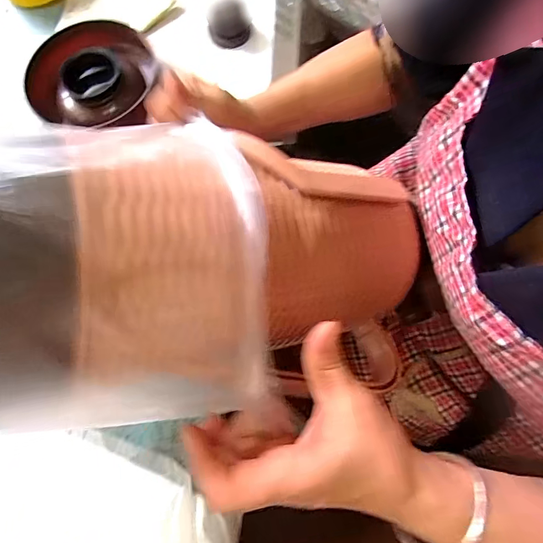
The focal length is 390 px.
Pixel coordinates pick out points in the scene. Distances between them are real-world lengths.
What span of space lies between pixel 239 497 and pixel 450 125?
26.6cm

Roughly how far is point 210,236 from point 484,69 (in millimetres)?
202

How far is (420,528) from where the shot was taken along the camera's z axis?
9.68 inches

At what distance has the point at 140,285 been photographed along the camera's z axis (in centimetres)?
19.1

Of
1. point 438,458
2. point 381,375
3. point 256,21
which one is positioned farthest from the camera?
point 256,21

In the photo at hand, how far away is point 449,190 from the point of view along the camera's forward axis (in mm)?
283

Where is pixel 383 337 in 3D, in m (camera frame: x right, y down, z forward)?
(0.089, 0.050, 0.336)

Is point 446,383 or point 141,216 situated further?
point 446,383

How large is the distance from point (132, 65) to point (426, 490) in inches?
19.37

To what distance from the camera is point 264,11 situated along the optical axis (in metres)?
0.56

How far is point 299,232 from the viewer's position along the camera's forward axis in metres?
0.26

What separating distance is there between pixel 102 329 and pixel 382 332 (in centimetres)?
22.8

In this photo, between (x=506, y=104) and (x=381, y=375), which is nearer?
(x=506, y=104)

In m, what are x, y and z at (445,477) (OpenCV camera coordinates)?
(0.097, 0.114, 0.249)

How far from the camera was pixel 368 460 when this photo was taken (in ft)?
0.75

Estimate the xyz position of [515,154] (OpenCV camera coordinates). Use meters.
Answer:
(0.140, -0.070, 0.230)

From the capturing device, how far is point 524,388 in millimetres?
270

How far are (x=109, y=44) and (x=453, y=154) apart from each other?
429 mm

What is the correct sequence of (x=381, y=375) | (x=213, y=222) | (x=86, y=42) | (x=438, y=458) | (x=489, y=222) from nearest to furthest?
1. (x=213, y=222)
2. (x=489, y=222)
3. (x=438, y=458)
4. (x=381, y=375)
5. (x=86, y=42)

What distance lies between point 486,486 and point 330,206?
0.19 m

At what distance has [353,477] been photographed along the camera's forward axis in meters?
0.23

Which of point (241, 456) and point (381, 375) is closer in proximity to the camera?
point (241, 456)

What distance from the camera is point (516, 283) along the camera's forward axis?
231 millimetres
